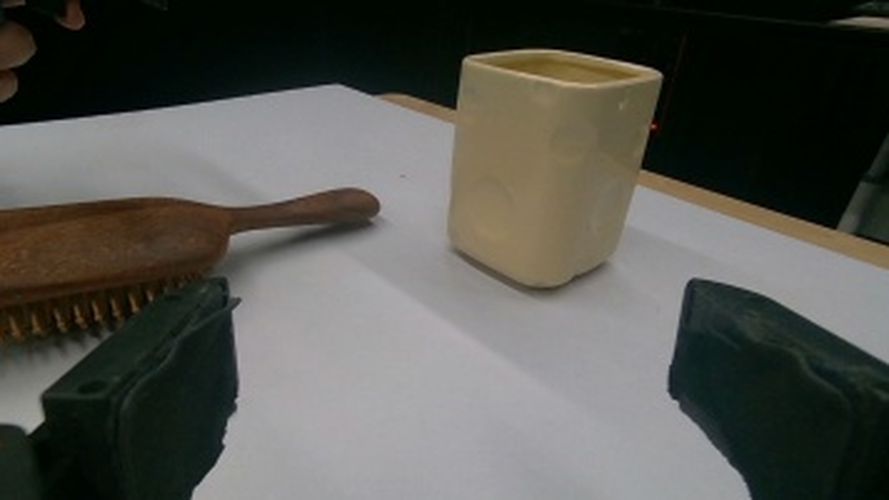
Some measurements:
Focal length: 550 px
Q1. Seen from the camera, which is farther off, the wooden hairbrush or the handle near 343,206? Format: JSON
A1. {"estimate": "handle"}

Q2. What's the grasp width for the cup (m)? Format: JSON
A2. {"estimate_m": 0.09}

